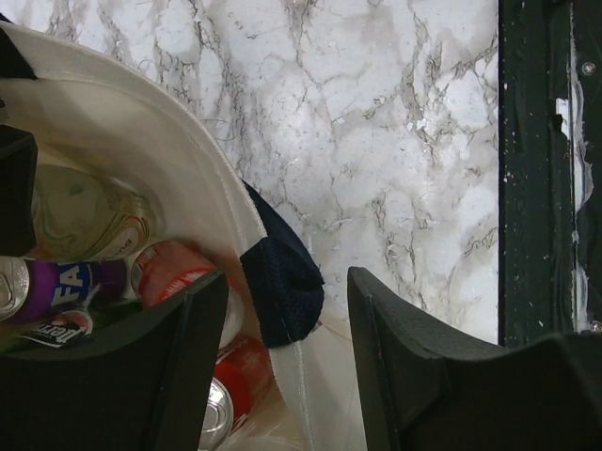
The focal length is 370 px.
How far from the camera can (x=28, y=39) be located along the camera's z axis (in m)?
0.151

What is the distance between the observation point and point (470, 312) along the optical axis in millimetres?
336

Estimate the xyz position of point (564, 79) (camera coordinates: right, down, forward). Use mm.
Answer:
(249, -145, 348)

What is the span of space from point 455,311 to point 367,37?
0.284 metres

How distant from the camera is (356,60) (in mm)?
371

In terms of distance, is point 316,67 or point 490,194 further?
point 316,67

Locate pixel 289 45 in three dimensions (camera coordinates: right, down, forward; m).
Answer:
(-0.016, -0.192, 0.380)

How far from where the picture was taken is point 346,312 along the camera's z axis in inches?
13.66

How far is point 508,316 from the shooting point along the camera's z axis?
33.3cm

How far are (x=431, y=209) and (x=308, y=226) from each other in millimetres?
117

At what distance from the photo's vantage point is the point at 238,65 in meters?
0.383

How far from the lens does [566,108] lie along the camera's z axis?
13.62 inches

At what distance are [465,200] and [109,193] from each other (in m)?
0.307

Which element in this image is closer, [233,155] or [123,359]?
[123,359]

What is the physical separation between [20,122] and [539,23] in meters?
0.437

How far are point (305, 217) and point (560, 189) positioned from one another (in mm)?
239

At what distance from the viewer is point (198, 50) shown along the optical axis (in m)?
0.389

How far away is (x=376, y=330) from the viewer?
0.095 m

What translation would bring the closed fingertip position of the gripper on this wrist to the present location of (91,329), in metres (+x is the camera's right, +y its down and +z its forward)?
(-0.143, 0.051, 0.108)

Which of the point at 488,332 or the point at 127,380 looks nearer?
the point at 127,380

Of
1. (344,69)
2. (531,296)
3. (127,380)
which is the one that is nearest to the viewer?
(127,380)

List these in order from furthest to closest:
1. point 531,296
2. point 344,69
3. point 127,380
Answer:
1. point 344,69
2. point 531,296
3. point 127,380

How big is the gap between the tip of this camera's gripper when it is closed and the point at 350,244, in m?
0.210

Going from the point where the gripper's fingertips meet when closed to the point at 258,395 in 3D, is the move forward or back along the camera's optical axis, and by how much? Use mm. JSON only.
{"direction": "forward", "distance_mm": 117}

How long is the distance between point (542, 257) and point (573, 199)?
0.201 feet

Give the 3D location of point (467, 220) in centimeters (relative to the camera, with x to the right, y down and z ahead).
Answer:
(15.3, -1.0, 34.5)

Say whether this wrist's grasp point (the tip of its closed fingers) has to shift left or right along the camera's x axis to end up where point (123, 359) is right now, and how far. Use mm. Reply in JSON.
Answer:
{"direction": "left", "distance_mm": 25}
